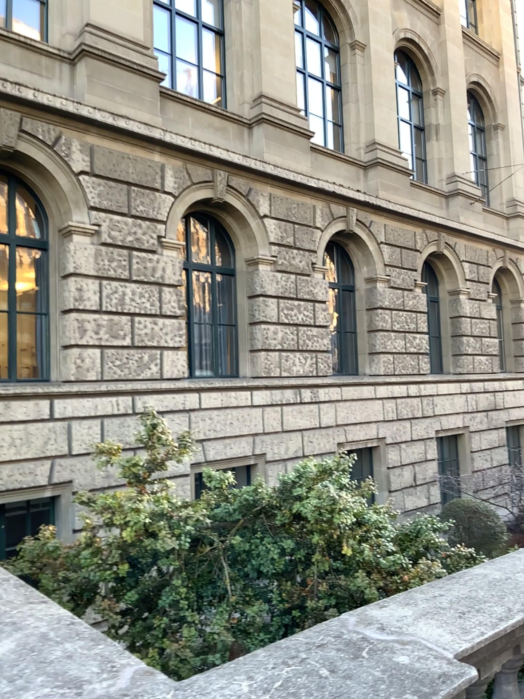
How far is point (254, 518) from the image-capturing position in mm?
3076

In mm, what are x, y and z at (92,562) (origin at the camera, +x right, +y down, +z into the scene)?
(-796, 1044, 2758)

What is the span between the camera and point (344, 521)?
279cm

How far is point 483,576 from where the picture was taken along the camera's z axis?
188 centimetres

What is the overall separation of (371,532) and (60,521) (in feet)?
5.94

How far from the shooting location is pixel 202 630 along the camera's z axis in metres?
2.57

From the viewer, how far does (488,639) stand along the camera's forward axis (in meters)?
1.47

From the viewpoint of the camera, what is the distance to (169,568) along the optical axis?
2678 mm

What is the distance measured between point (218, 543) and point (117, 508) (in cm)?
57

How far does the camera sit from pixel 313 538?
278 cm

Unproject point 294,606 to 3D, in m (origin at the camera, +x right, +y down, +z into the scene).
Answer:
(0.16, 1.28, 2.82)

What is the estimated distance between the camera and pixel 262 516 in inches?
122

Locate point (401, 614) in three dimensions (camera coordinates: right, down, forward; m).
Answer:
(0.37, 0.73, 1.55)

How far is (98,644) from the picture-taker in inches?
55.1
